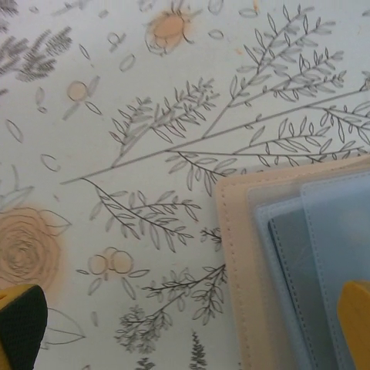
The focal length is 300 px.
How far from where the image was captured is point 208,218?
12.0 cm

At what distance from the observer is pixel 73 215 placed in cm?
13.0

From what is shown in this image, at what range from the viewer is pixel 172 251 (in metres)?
0.121

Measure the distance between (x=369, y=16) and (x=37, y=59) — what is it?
0.143 metres

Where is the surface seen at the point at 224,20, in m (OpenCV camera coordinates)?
(0.017, -0.069, 0.127)

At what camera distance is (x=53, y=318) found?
127mm

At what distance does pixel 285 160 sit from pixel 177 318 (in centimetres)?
7.4

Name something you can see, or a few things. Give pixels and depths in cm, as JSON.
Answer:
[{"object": "darker grey-blue card", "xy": [304, 270], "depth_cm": 10.9}]

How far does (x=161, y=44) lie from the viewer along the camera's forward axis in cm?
13.1

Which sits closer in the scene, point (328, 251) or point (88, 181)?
point (328, 251)

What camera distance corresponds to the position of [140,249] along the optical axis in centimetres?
12.3

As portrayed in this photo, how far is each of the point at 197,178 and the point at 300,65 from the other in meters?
0.061

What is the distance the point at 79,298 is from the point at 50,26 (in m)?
0.125

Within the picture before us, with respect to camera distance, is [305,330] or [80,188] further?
[80,188]

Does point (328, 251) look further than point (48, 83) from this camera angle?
No

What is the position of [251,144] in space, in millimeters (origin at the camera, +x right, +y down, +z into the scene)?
(26, -16, 120)

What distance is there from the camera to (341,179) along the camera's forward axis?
10.8 cm

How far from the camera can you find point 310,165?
115mm
